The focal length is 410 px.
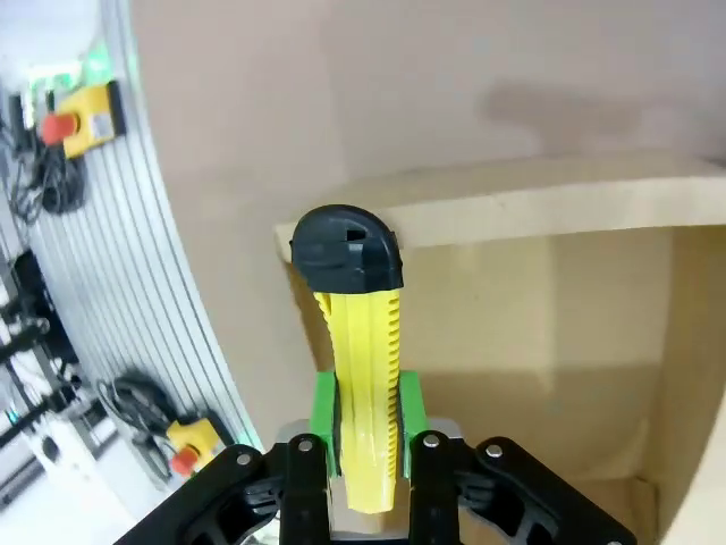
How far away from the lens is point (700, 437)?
13.6cm

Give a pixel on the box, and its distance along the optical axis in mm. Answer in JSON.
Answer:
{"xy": [509, 199], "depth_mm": 122}

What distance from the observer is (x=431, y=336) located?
253 millimetres

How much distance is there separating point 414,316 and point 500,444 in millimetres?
153

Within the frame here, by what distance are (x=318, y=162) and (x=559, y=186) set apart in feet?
0.496

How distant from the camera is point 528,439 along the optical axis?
25.9 centimetres

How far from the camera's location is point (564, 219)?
0.118 metres

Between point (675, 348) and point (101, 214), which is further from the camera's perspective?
point (101, 214)

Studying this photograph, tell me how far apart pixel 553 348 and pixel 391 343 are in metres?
0.144

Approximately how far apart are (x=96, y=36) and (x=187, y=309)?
39.8cm

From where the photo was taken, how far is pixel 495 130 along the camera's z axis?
19.2cm

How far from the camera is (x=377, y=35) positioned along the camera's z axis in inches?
7.53

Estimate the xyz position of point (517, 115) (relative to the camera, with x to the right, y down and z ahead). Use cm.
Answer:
(7.7, -8.3, 18.5)

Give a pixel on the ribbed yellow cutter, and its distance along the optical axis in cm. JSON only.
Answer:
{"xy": [364, 341], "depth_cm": 12.8}

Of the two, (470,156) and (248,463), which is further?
(470,156)

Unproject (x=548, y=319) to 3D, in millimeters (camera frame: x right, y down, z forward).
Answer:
(107, 22, 221)

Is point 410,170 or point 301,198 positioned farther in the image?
point 301,198

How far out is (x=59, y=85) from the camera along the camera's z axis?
15.07 inches

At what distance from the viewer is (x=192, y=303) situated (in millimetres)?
514
